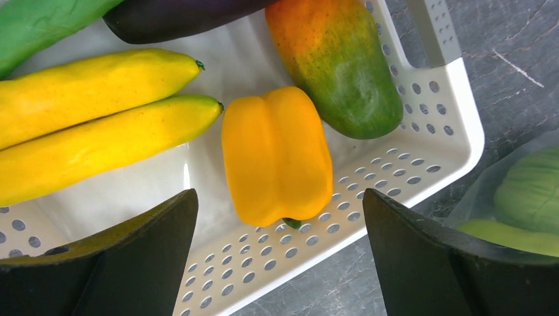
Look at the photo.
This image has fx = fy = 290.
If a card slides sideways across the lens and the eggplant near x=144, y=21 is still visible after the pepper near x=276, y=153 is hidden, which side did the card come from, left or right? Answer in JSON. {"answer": "right"}
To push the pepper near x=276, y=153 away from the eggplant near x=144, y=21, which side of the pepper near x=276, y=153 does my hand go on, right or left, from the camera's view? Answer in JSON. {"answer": "left"}
